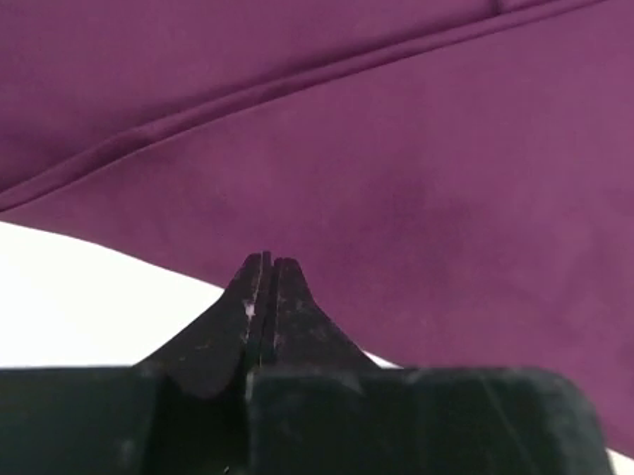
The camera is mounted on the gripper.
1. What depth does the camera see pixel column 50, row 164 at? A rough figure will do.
Approx. 7 inches.
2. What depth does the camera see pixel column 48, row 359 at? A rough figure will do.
Approx. 9 inches.
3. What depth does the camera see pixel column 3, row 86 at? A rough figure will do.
Approx. 7 inches.
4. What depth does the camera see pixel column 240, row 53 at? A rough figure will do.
Approx. 7 inches.
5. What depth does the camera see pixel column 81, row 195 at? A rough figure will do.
Approx. 7 inches.
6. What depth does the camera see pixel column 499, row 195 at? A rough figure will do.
Approx. 7 inches.
